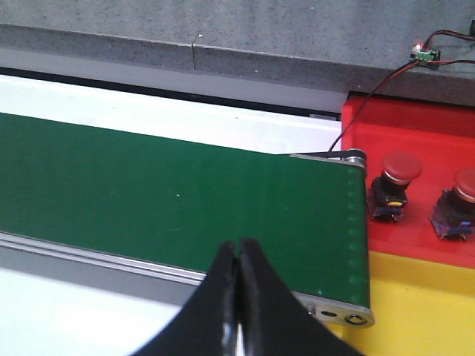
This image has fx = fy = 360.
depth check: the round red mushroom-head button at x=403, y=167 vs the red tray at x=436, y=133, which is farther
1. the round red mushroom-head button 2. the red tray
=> 2
